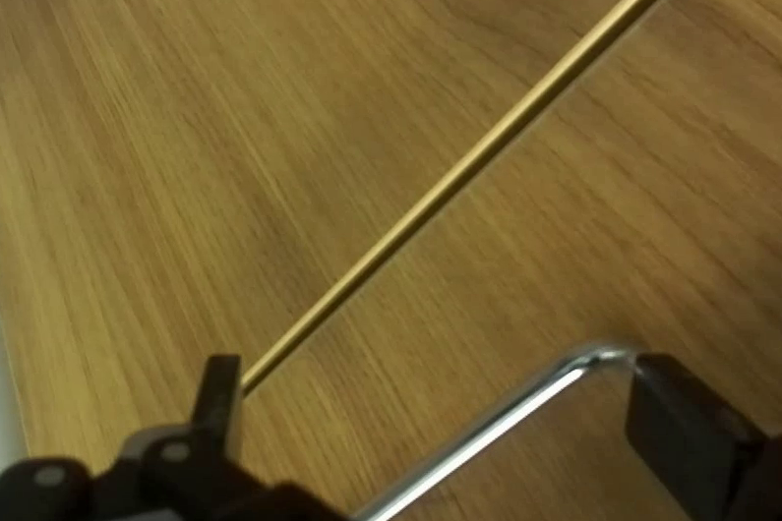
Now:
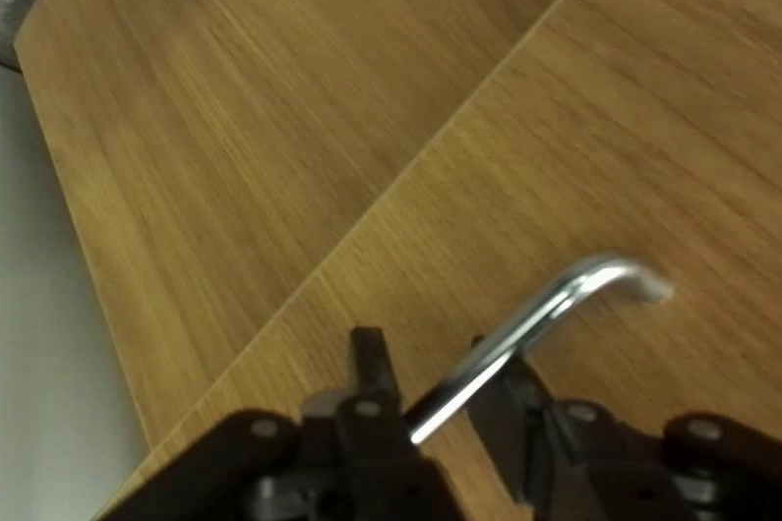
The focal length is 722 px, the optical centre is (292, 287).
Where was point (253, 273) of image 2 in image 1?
[131, 242]
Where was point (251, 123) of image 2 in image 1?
[140, 74]
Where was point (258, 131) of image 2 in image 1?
[146, 83]
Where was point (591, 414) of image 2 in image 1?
on the gripper
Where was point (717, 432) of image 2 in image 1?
on the gripper
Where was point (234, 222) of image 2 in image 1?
[117, 184]
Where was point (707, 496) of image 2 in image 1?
on the gripper
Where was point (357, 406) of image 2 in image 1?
on the gripper
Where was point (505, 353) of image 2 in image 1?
moved
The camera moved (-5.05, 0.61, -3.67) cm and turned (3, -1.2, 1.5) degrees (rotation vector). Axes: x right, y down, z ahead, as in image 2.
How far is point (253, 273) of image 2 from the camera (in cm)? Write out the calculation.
Match in image 1: (131, 242)
Lens distortion: small
Without the rotation = (131, 242) rotated by (-3, 1.2, -1.5) degrees = (146, 284)
Disparity in x = 146 − 253 = -107 px
Pixels from centre = 146 − 292 = -146 px
Depth = (focal length × move right − pixels from centre × move ahead) / disparity = (722 × (-5.05) − (-146) × (-3.67)) / (-107) = (-3646.1 − 535.82) / (-107) = -4181.92 / (-107) = 39.1 cm
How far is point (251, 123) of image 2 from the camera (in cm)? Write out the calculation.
Match in image 1: (140, 74)
Lens distortion: small
Without the rotation = (140, 74) rotated by (-3, 1.2, -1.5) degrees = (153, 119)
Disparity in x = 153 − 251 = -98 px
Pixels from centre = 153 − 292 = -139 px
Depth = (focal length × move right − pixels from centre × move ahead) / disparity = (722 × (-5.05) − (-139) × (-3.67)) / (-98) = (-3646.1 − 510.13) / (-98) = -4156.23 / (-98) = 42.4 cm
